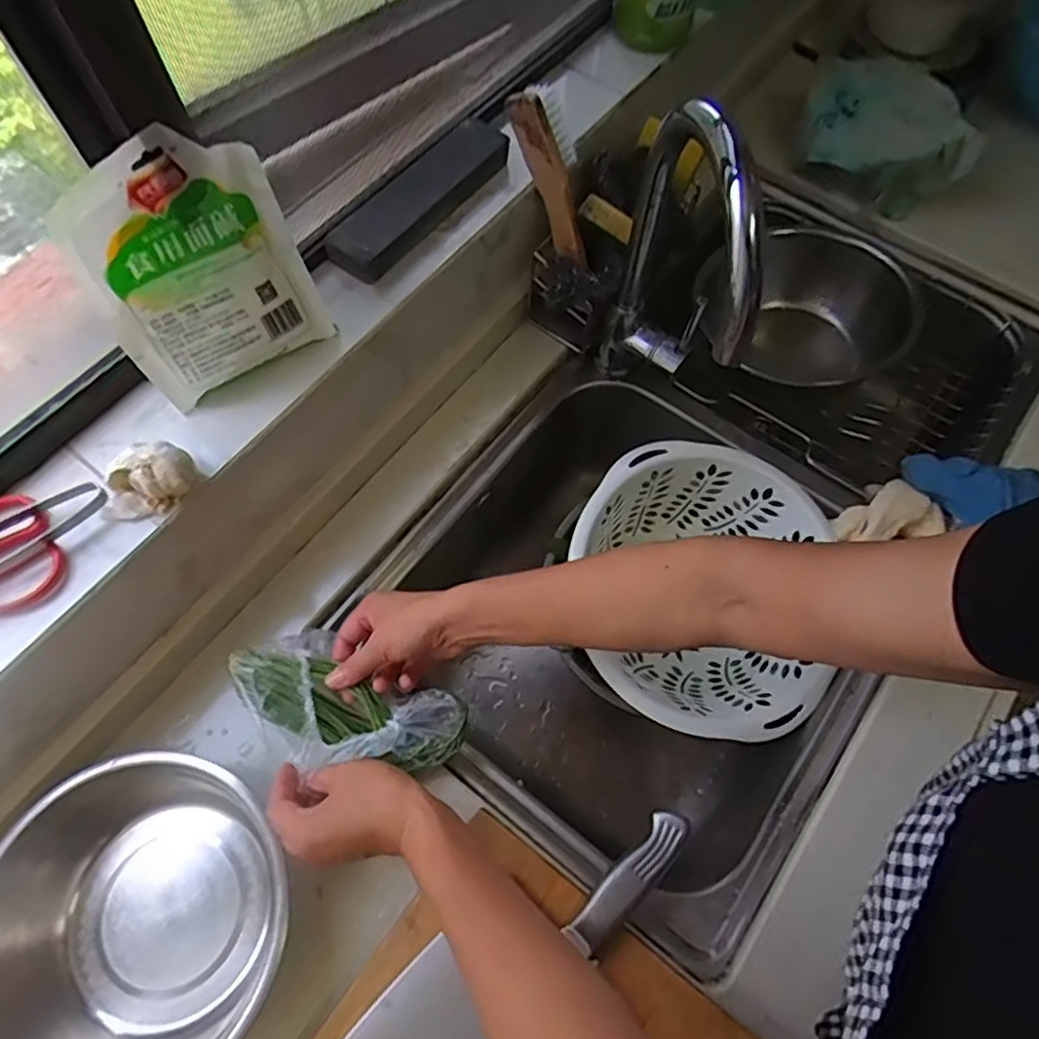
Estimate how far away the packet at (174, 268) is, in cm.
47.1
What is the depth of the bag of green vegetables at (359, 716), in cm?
55.0
